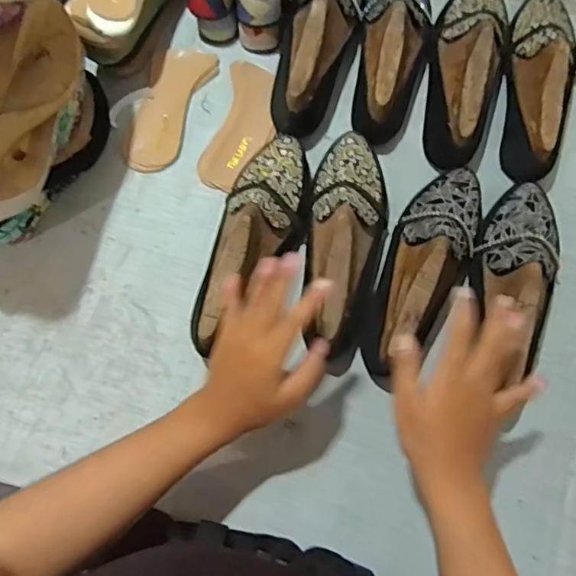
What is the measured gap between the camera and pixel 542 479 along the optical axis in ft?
1.815

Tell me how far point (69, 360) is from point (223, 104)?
0.336 metres

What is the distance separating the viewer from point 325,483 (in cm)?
55.1

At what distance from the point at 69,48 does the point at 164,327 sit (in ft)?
0.962

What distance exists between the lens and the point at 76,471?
1.317ft

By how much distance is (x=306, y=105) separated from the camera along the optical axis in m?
0.604

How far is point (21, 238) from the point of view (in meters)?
0.611

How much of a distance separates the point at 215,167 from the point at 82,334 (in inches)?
9.13

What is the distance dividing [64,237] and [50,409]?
0.610 ft

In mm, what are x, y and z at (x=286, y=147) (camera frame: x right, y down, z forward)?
(-2, -152, 610)

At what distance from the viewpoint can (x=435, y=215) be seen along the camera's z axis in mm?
571

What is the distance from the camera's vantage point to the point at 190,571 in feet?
0.901

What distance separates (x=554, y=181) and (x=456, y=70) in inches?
6.69

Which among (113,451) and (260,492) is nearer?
(113,451)

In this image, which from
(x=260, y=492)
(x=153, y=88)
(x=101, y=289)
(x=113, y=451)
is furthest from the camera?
(x=153, y=88)

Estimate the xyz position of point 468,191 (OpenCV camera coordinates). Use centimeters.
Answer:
(19.1, -10.2, 60.0)

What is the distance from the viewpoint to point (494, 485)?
0.552 m

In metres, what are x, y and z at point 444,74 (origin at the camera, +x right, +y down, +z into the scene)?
(0.175, -0.239, 0.633)

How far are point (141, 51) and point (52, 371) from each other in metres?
0.390

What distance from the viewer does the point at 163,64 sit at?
2.243 ft

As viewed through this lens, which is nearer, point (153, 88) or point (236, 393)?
point (236, 393)

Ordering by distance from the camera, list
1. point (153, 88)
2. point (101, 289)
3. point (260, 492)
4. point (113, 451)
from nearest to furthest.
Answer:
1. point (113, 451)
2. point (260, 492)
3. point (101, 289)
4. point (153, 88)

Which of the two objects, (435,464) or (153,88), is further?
(153,88)
